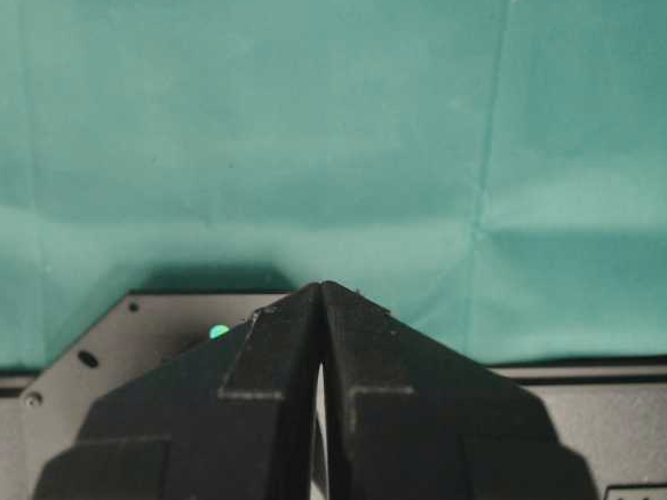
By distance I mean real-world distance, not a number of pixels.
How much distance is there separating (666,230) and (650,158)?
2.9 cm

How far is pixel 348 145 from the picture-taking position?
24.9 centimetres

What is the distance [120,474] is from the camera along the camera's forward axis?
0.247 ft

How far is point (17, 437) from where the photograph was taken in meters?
0.271

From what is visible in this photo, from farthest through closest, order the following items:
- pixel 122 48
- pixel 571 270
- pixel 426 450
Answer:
pixel 571 270 → pixel 122 48 → pixel 426 450

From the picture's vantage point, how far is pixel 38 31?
0.227 meters

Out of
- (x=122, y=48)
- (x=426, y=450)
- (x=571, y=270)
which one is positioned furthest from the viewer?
(x=571, y=270)

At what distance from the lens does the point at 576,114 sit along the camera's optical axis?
0.832ft

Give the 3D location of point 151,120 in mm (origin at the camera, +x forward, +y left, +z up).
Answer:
(239, 58, 42)

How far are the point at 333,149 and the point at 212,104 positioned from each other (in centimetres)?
4.2

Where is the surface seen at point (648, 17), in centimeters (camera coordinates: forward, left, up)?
(24.6, -10.2, 7.6)

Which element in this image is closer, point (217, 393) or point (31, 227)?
point (217, 393)

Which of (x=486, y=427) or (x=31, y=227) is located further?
(x=31, y=227)

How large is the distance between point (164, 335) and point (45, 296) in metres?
0.043

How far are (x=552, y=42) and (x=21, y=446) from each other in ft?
0.773

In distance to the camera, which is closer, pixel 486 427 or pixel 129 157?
pixel 486 427

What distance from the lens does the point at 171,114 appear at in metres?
0.239

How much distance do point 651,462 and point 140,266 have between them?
216 millimetres

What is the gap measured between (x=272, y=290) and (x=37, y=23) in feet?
0.374

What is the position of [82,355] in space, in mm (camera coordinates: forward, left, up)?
(259, 88, -37)

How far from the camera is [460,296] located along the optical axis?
0.272m

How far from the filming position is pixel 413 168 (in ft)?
0.833

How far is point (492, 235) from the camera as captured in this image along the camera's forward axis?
0.869 feet
